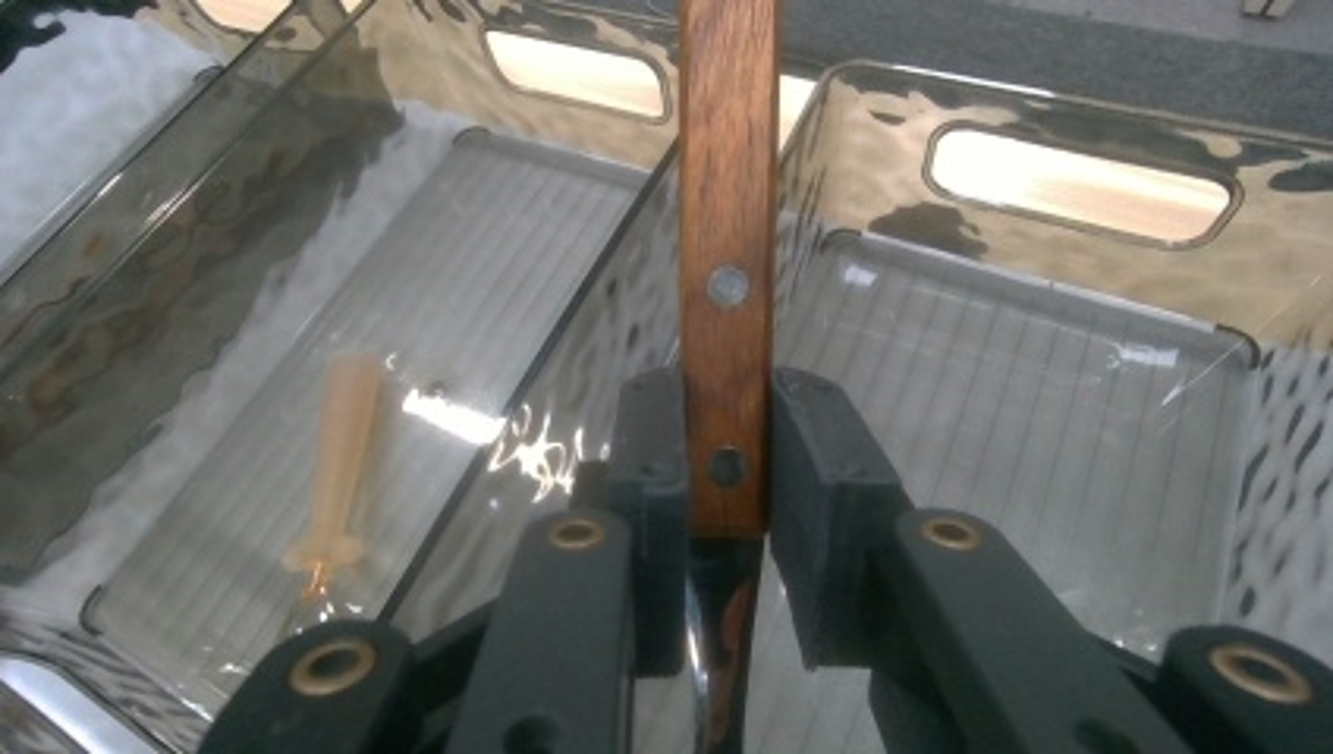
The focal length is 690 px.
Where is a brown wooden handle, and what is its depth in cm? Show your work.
Position in the image: (727, 180)
Edges: (680, 268), (771, 268)
Size in the image = 771 − 680 = 91 px
Real size ≈ 1.2 cm
Depth = focal length × real size / size in the image = 690 × 1.2 / 91 = 9.1 cm
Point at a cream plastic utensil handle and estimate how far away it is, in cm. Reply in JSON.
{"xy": [325, 548], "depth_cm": 22.3}
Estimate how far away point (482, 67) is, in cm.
29.5
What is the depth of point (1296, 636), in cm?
15.7
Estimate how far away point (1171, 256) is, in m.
0.214
